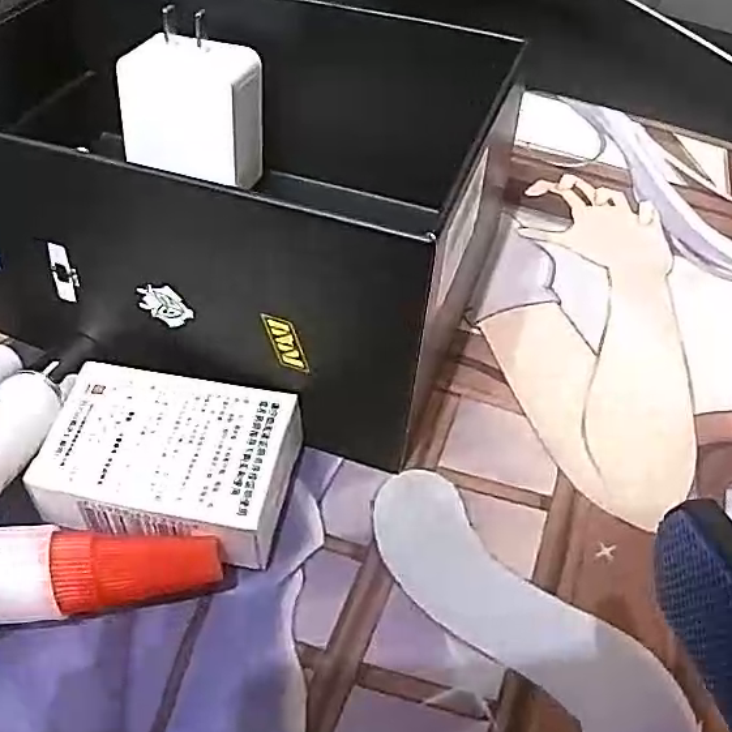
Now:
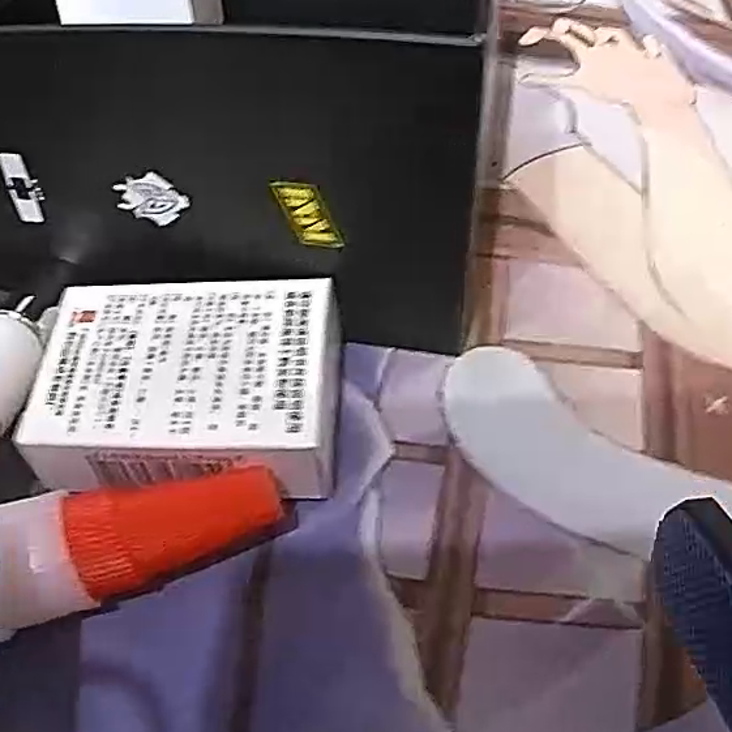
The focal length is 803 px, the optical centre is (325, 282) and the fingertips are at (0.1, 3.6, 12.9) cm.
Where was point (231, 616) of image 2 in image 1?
[166, 649]
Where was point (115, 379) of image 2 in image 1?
[111, 445]
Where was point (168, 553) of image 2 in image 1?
[127, 591]
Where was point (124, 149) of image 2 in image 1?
[150, 261]
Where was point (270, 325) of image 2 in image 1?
[241, 425]
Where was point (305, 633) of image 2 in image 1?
[221, 672]
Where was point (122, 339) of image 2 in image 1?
[122, 414]
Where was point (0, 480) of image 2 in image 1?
[7, 508]
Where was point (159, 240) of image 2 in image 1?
[167, 337]
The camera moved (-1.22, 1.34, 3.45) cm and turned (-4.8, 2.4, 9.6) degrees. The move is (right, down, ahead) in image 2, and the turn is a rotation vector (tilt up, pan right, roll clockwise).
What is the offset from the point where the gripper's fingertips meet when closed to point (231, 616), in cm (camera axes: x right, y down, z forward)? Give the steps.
In image 1: (166, 649)
Lens distortion: too large to triangulate
Depth ≈ 13.0 cm
Right of the camera ≈ -1.6 cm
Down from the camera ≈ 5.8 cm
From the fingertips = (right, down, depth) - fingertips = (-1.6, 5.8, 13.0) - (0.1, 3.6, 12.9) = (-1.7, 2.2, 0.1) cm
Is that point where the fingertips would close? no
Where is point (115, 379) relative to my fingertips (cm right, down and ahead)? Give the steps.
In image 1: (111, 445)
Lens distortion: too large to triangulate
Depth ≈ 14.4 cm
Right of the camera = (x - centre x) · depth / focal length = (115 - 325) · 14.4 / 803 = -3.8 cm
Down from the camera = (y - centre y) · depth / focal length = (379 - 282) · 14.4 / 803 = 1.7 cm
From the fingertips = (right, down, depth) - fingertips = (-3.8, 1.7, 14.4) - (0.1, 3.6, 12.9) = (-3.9, -1.9, 1.5) cm
Is that point where the fingertips would close? no
